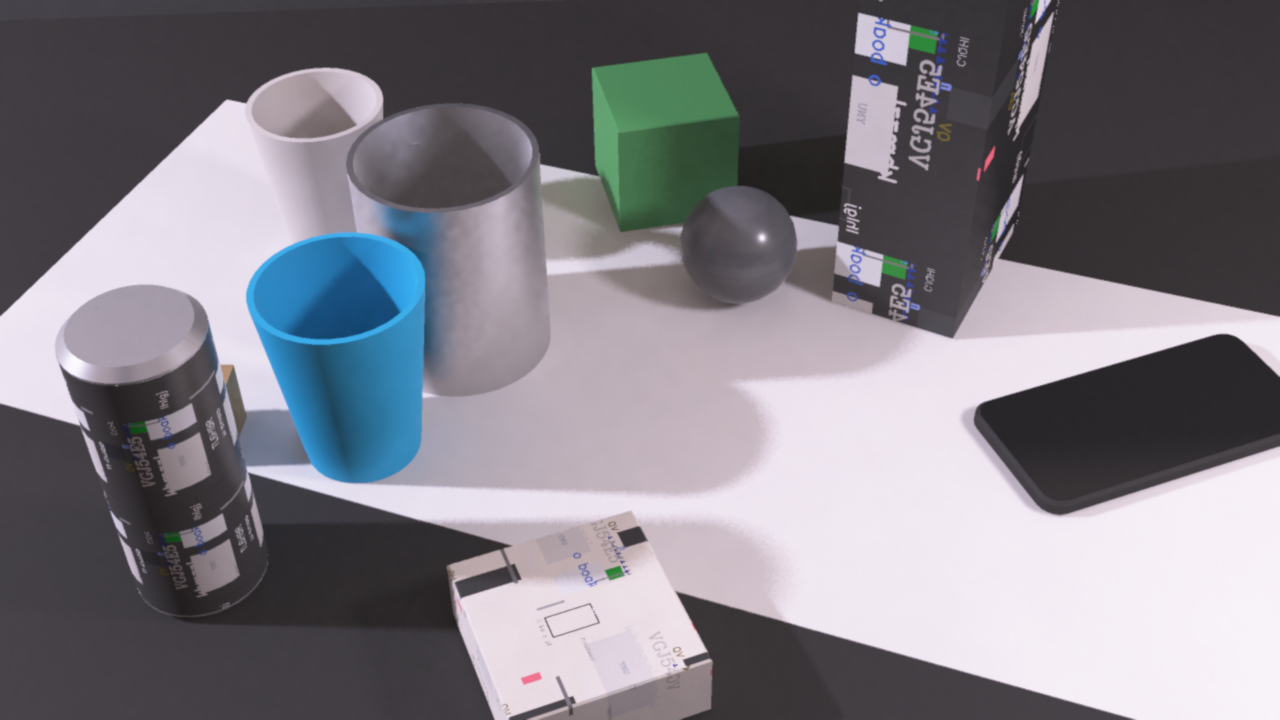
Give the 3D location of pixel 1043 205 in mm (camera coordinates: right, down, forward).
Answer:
(213, -82, 819)

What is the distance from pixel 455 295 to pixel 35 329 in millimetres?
228

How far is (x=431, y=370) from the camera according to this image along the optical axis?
703 millimetres

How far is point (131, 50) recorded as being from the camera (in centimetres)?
94.8

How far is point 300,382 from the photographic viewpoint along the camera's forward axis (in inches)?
24.62

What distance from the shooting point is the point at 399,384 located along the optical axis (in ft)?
2.097

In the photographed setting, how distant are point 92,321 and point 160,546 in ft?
0.305

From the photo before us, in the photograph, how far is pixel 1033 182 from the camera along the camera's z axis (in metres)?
0.834

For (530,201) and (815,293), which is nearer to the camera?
(530,201)

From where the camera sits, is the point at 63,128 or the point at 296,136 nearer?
the point at 296,136

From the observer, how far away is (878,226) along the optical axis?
2.354 feet

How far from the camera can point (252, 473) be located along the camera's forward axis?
0.678 m

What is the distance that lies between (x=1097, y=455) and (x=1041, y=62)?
190mm

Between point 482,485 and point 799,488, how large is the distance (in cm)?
13.7

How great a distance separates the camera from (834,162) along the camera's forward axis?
85.0cm

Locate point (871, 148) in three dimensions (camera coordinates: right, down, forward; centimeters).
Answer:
(10.4, -9.5, 69.3)

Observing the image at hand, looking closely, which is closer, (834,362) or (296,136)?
(834,362)

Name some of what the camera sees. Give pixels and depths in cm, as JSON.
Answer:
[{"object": "cup", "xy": [312, 162], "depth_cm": 72.8}, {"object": "mug", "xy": [466, 243], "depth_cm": 65.5}]
